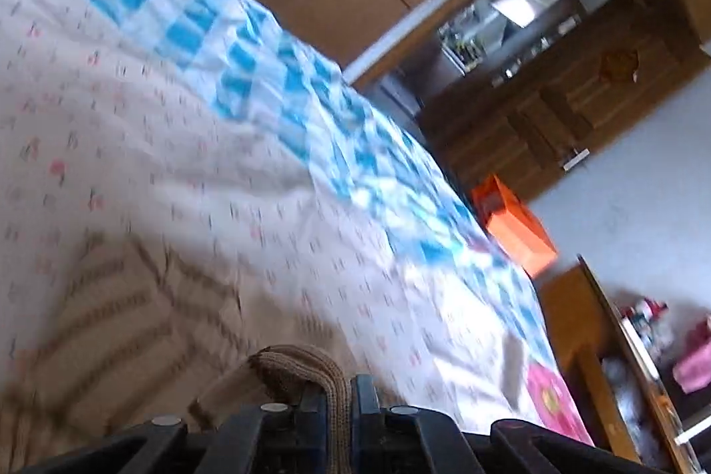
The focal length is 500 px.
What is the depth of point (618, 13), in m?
2.621
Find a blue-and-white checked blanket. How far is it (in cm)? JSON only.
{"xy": [229, 25], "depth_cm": 78.7}
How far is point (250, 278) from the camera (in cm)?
43.2
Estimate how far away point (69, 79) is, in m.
0.395
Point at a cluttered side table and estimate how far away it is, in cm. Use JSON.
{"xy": [635, 378], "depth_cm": 139.5}
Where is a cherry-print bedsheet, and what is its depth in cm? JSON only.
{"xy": [1, 152], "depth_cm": 28.4}
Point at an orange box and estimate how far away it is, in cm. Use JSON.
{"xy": [516, 224], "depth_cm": 132.8}
